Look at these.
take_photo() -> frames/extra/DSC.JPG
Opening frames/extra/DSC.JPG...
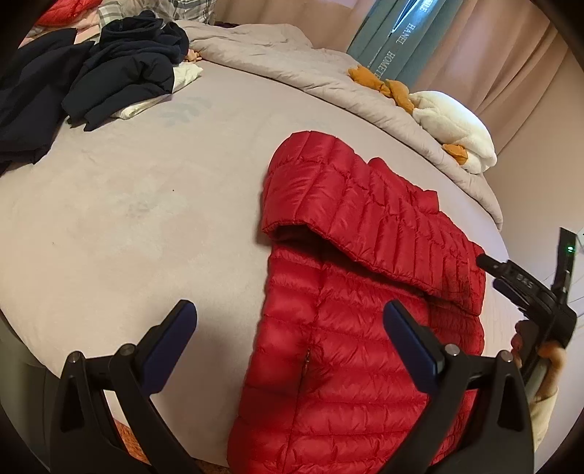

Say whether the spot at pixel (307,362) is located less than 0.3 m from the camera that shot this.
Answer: yes
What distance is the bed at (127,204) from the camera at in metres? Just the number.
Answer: 0.215
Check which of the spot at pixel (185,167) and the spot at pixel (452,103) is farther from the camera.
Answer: spot at pixel (452,103)
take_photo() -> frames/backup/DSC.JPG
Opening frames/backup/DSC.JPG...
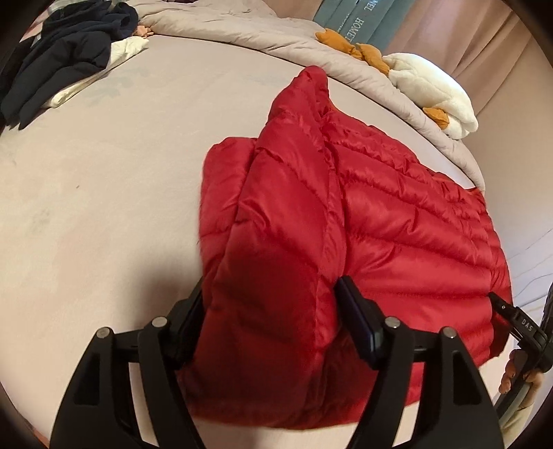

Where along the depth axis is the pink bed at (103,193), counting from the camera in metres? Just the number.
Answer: 0.136
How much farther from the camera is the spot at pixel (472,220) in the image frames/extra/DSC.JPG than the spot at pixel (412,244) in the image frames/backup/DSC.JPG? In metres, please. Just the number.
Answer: 0.443
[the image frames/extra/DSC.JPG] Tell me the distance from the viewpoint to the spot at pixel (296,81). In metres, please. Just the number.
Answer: 0.562
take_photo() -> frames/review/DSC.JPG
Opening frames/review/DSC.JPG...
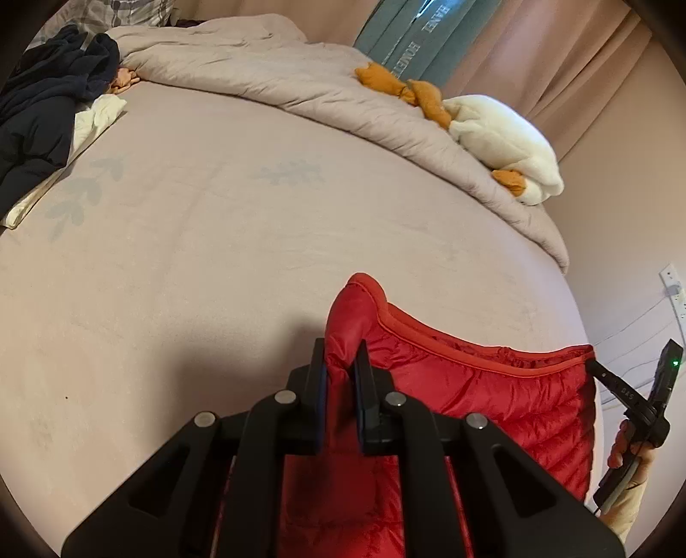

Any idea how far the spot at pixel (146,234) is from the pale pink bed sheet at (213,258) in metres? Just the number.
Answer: 0.078
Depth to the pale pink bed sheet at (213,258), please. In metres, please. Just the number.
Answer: 0.222
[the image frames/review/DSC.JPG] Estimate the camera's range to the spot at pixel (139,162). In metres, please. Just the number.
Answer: 0.235
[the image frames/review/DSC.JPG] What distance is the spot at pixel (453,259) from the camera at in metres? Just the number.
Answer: 0.390
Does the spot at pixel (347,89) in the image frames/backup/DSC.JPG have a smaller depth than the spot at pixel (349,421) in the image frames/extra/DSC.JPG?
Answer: no
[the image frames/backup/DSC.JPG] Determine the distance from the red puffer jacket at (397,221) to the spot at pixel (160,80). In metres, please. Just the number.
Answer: 0.368
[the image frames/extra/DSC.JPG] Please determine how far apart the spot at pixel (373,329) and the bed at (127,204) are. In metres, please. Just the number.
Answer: 0.316
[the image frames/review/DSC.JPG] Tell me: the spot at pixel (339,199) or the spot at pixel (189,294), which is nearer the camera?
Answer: spot at pixel (189,294)
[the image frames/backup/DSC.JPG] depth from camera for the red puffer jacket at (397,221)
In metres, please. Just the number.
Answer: 0.117
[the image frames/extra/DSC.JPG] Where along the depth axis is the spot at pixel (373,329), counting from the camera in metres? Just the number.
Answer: 0.215
